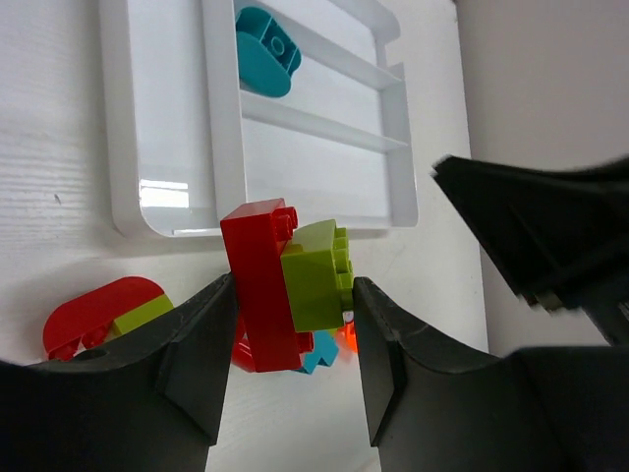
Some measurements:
true length of the yellow-green lego at (315, 258) (centimeters): 4.5
true distance the white tray at (201, 147) to the red lego at (258, 228) (centimeters): 17.8
the yellow-green lego at (315, 258) physical width (centimeters): 2.5
the white tray distance from lens (centimeters): 28.7
